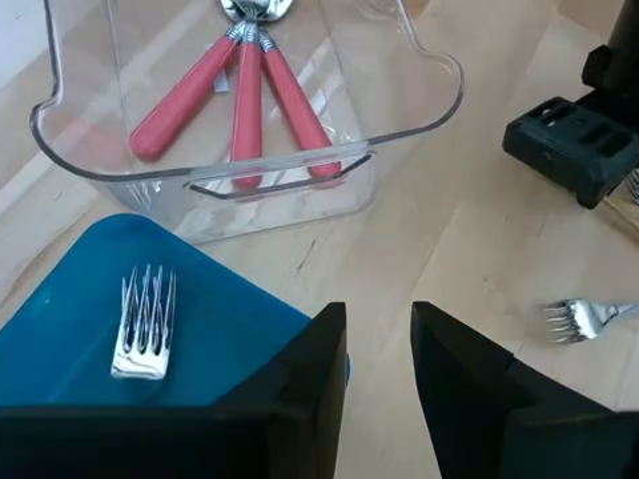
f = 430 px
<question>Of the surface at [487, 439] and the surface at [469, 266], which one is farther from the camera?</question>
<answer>the surface at [469, 266]</answer>
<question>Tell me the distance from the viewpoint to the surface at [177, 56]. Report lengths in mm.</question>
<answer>approximately 295 mm</answer>
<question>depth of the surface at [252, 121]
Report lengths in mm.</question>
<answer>approximately 272 mm</answer>
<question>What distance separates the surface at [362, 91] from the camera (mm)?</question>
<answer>approximately 304 mm</answer>
